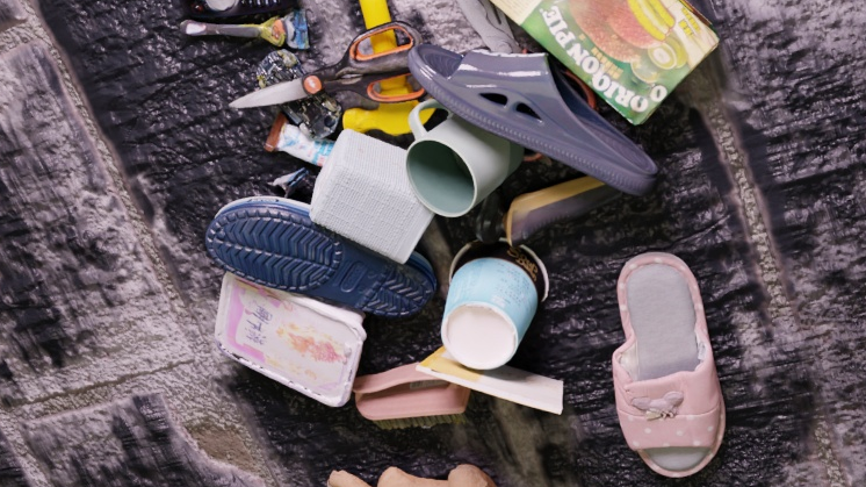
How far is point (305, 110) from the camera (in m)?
1.10
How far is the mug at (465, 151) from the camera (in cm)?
105.4
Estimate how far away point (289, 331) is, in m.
1.17
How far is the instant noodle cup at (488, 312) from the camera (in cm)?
111.4
